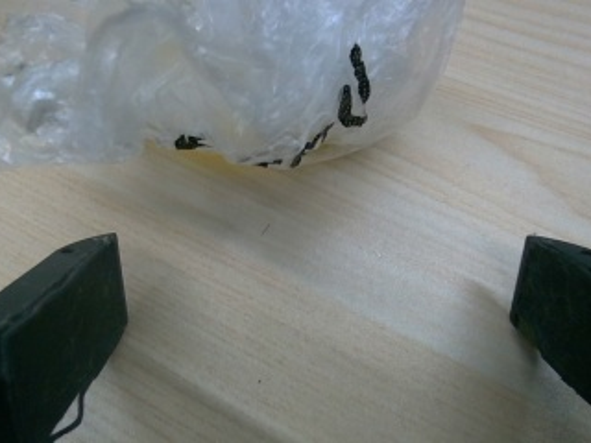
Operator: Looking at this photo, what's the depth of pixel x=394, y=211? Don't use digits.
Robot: eleven centimetres
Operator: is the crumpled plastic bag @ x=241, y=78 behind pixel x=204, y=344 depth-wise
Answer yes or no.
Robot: no
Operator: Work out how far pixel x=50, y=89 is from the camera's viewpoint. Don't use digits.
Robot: seven centimetres
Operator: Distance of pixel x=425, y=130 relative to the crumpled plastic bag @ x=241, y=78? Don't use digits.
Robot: seven centimetres
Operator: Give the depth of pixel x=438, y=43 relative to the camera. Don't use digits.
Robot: ten centimetres
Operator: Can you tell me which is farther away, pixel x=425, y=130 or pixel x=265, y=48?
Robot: pixel x=425, y=130
